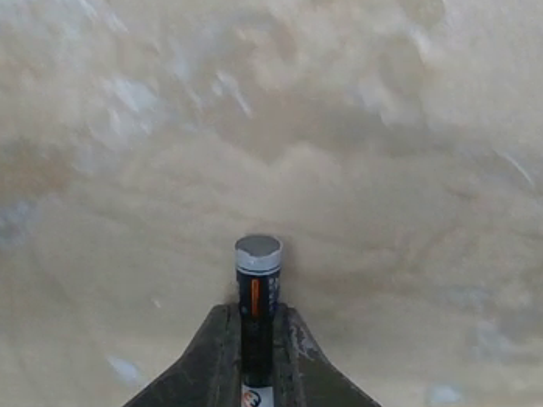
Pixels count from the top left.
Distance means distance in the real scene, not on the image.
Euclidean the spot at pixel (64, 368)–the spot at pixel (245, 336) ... 2.5 in
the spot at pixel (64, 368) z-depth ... 6.4 in
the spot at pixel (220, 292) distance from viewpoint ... 5.9 in
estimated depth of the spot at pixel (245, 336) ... 4.7 in
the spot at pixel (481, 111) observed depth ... 5.2 in
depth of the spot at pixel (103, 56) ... 5.1 in
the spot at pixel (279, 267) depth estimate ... 5.7 in
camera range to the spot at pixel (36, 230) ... 5.8 in
